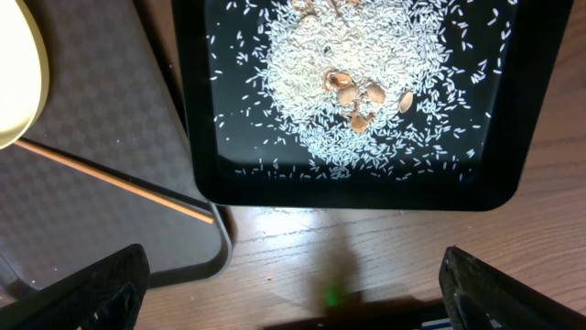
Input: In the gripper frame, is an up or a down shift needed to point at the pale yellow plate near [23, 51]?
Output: Up
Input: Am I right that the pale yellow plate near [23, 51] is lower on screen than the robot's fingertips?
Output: No
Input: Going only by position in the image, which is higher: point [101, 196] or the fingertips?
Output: Point [101, 196]
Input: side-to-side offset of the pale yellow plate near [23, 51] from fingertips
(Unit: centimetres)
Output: Left: 24.1 centimetres
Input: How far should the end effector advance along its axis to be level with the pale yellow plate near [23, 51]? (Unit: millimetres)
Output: 208 millimetres
